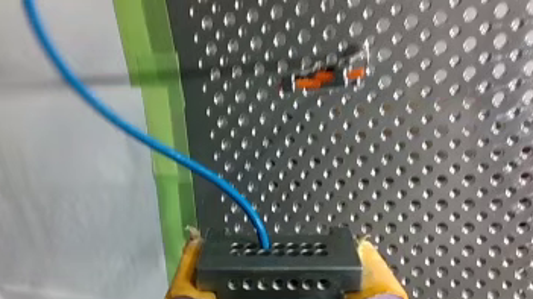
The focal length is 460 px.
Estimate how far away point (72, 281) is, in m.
0.541
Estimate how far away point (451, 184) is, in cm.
36.5
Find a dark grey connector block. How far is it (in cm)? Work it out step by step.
Position in the image: (280, 263)
Endpoints: (196, 266), (360, 266)
Size in pixels = 360 - 196 = 164 px
True size ~ 4.0 cm
Distance = focal length * true size / size in pixels = 460 * 4.0 / 164 = 11.2 cm
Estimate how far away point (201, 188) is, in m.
0.432
